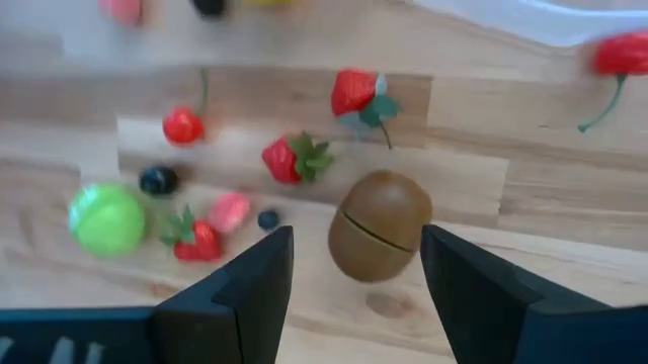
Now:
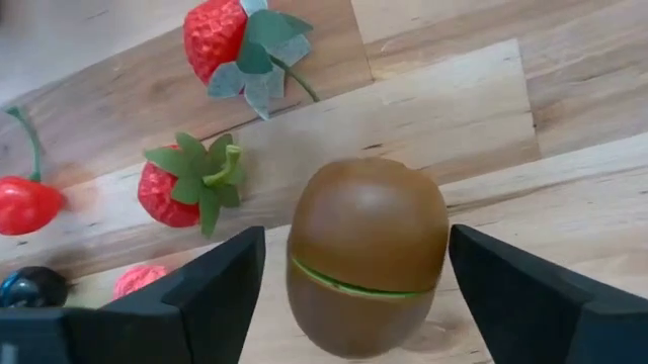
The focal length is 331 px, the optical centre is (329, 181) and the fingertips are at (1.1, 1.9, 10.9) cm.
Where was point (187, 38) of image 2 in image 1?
[337, 88]
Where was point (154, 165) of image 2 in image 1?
[286, 144]
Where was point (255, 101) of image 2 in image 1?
[359, 134]
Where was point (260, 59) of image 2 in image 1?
[373, 118]
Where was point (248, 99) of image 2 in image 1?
[355, 132]
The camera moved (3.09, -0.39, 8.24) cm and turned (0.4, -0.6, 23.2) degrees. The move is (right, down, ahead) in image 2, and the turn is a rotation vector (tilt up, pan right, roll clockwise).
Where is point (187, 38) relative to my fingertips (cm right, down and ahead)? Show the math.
In image 1: (337, 88)
Lens distortion: small
Without the rotation = (337, 88) rotated by (-0.4, 0.6, -23.2) degrees = (304, 94)
Parallax in x = 304 - 187 = 117 px
Pixels from centre = 304 - 329 = -25 px
Depth = (focal length * move right - pixels from centre * move ahead) / parallax = (331 * 3.09 - (-25) * 8.24) / 117 = (1022.79 - (-206)) / 117 = 1228.79 / 117 = 10.5 cm
Right of the camera = (x - centre x) * depth / focal length = (187 - 329) * 10.5 / 331 = -4.5 cm
Down from the camera = (y - centre y) * depth / focal length = (38 - 181) * 10.5 / 331 = -4.5 cm
Offset = (right, down, depth) - fingertips = (-4.5, -4.5, 10.5) - (1.1, 1.9, 10.9) = (-5.6, -6.4, -0.4) cm
Between the fingers? no
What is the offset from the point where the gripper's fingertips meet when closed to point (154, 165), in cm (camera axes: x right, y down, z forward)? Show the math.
In image 1: (286, 144)
Lens distortion: small
Without the rotation = (286, 144) rotated by (-0.4, 0.6, -23.2) degrees = (279, 166)
Parallax in x = 279 - 154 = 125 px
Pixels from centre = 279 - 329 = -50 px
Depth = (focal length * move right - pixels from centre * move ahead) / parallax = (331 * 3.09 - (-50) * 8.24) / 125 = (1022.79 - (-412)) / 125 = 1434.79 / 125 = 11.5 cm
Right of the camera = (x - centre x) * depth / focal length = (154 - 329) * 11.5 / 331 = -6.1 cm
Down from the camera = (y - centre y) * depth / focal length = (165 - 181) * 11.5 / 331 = -0.6 cm
Offset = (right, down, depth) - fingertips = (-6.1, -0.6, 11.5) - (1.1, 1.9, 10.9) = (-7.2, -2.5, 0.6) cm
Between the fingers? no
